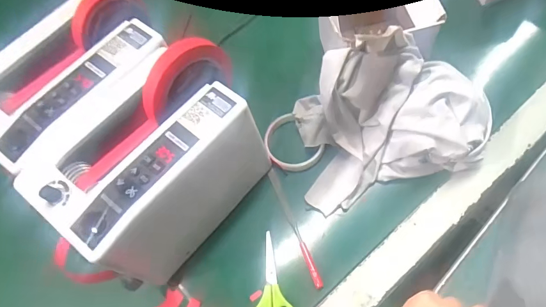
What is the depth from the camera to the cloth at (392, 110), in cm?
44.7
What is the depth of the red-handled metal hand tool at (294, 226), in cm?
46.8
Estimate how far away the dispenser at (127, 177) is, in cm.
41.5
